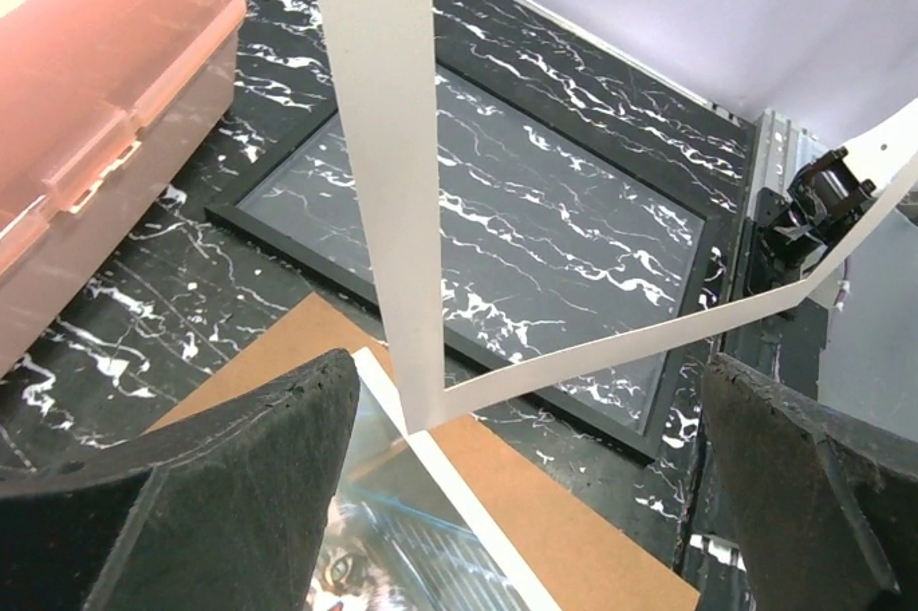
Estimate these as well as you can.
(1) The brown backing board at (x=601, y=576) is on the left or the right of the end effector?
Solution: right
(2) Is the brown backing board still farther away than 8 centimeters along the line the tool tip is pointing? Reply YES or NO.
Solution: NO
